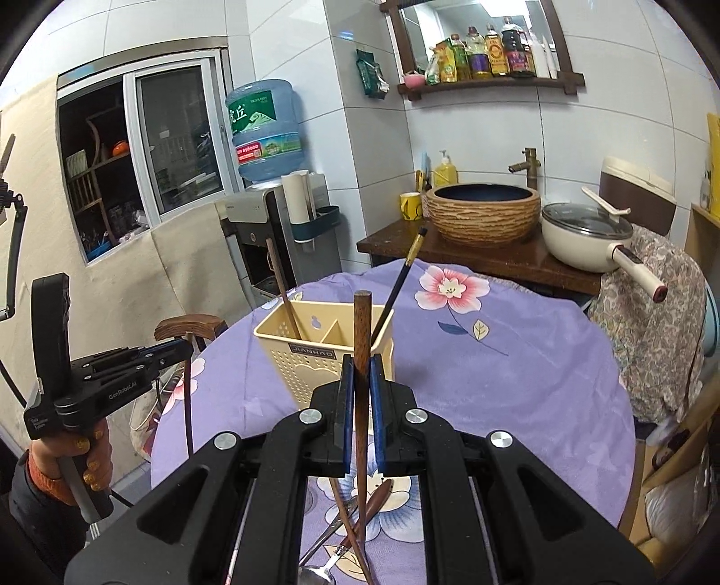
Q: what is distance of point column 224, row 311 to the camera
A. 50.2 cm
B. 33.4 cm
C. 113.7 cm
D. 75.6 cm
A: C. 113.7 cm
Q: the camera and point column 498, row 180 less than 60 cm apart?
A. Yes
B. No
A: B. No
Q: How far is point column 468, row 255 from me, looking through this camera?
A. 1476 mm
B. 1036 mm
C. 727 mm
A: C. 727 mm
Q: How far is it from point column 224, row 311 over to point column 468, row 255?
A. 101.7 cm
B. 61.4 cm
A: A. 101.7 cm
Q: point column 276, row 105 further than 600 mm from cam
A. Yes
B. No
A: A. Yes
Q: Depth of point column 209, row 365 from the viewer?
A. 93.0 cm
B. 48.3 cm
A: B. 48.3 cm
